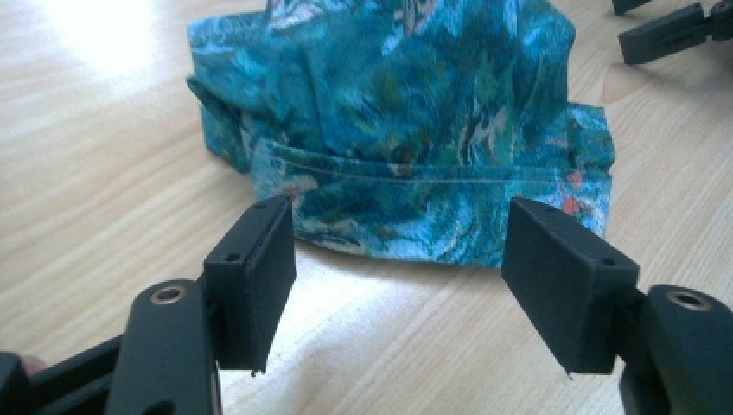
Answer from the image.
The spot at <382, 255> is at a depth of 5.8 in.
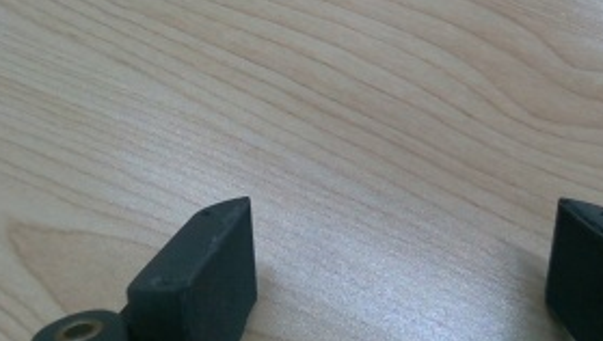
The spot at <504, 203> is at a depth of 4.4 in.
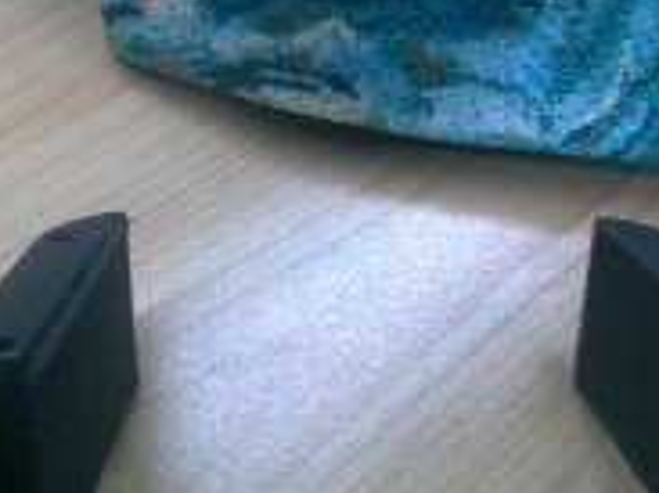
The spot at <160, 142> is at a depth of 4.9 in.
